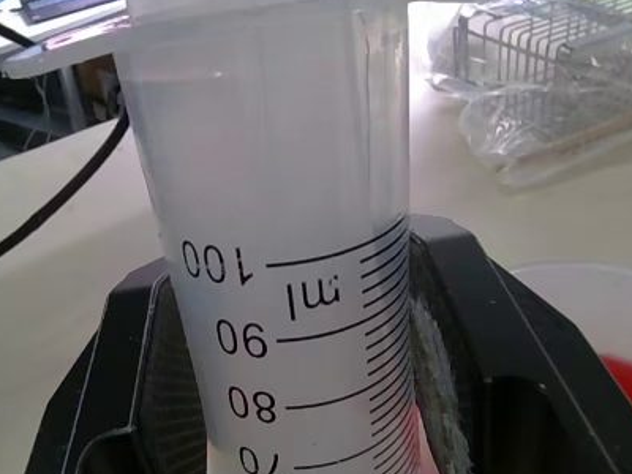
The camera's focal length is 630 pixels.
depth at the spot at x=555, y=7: 50 centimeters
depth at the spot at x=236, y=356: 8 centimeters
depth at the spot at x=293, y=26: 6 centimeters
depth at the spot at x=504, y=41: 49 centimeters
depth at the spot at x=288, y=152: 7 centimeters
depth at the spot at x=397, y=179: 8 centimeters
